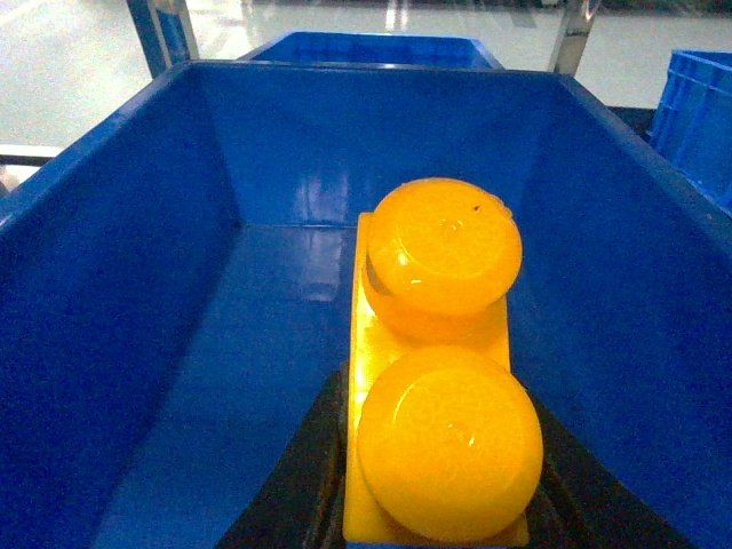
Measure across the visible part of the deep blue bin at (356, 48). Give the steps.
True span ≈ 34.6 cm
Edges: (264, 45), (491, 54)
Span in pixels = √((491 − 264)² + (54 − 45)²) = 227 px
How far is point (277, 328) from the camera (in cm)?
39.9
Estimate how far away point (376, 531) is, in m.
0.07
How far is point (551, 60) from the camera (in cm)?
72.2
